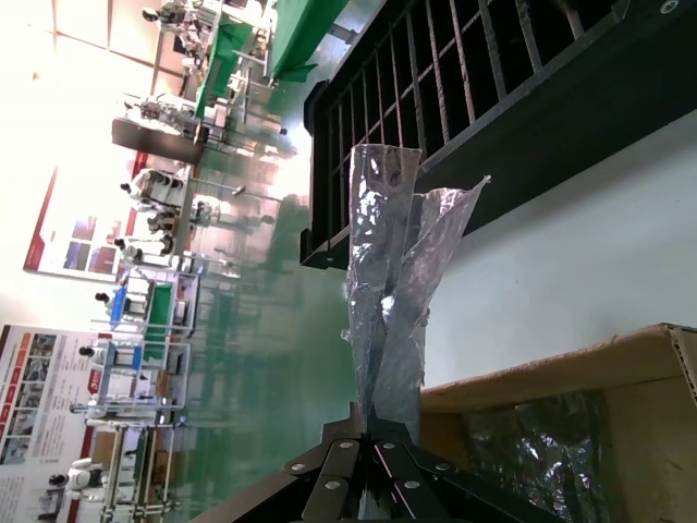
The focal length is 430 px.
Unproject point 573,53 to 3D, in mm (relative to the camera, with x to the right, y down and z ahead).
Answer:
(168, -151, 311)

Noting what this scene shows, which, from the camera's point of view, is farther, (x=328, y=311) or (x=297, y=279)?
(x=297, y=279)

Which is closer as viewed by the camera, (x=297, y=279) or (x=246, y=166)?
(x=297, y=279)

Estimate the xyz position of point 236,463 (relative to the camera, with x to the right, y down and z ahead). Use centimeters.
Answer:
(-97.6, 183.1, 381.0)

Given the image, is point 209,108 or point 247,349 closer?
point 247,349

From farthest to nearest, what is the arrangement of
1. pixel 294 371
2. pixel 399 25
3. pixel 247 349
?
pixel 247 349, pixel 294 371, pixel 399 25

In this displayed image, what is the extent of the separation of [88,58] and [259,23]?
3338 millimetres

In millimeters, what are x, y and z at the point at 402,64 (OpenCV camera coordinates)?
(78, -269, 589)

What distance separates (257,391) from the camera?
3.679 metres

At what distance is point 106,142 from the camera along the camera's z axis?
7220mm

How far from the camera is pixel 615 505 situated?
0.358 m

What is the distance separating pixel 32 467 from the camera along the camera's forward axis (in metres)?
5.888

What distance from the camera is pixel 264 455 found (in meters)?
3.275

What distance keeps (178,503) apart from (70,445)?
2068mm

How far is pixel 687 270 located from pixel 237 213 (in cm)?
538.5

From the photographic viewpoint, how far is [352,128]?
679 millimetres

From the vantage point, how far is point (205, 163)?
7593 mm

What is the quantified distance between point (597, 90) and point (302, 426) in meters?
2.789

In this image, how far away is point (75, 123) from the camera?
702.6cm

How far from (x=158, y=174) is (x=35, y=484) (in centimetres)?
481.9

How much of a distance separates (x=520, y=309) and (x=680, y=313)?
159 millimetres

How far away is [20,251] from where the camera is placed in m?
6.448

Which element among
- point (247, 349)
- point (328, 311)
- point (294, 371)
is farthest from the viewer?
point (247, 349)
